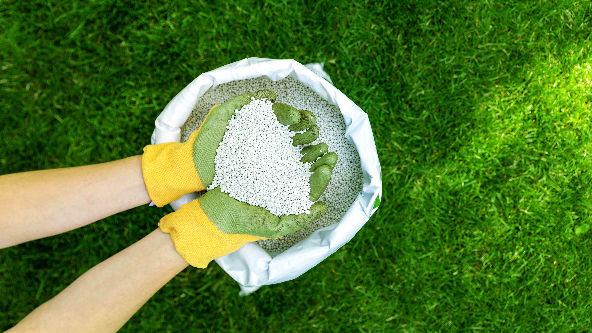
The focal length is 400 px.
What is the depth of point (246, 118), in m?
0.519
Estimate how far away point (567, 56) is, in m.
0.650
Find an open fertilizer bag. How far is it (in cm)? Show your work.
Position in the image: (321, 239)
Opposite edges: (243, 60), (320, 262)
Span in pixels = √((320 - 243)² + (262 - 60)²) = 216 px
Actual span ≈ 28.8 cm
Depth = focal length · actual span / span in pixels = 400 · 28.8 / 216 = 53.3 cm
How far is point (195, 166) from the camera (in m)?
0.510
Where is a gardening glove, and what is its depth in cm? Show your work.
Position in the image: (202, 146)
Opposite edges: (144, 181), (309, 111)
Span in pixels = √((309 - 144)² + (181 - 111)²) = 179 px
Actual span ≈ 22.8 cm
Depth = focal length · actual span / span in pixels = 400 · 22.8 / 179 = 50.9 cm
